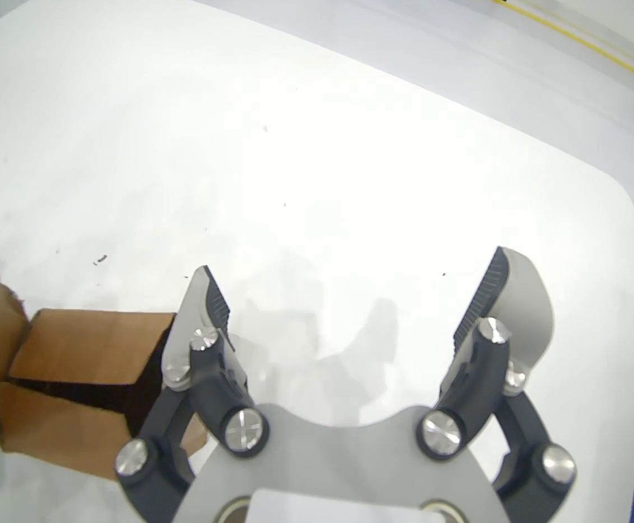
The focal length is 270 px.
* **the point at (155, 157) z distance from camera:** 0.283 m
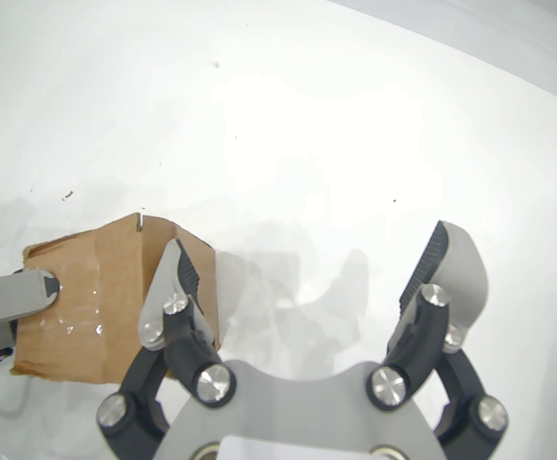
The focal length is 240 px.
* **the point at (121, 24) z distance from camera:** 0.297 m
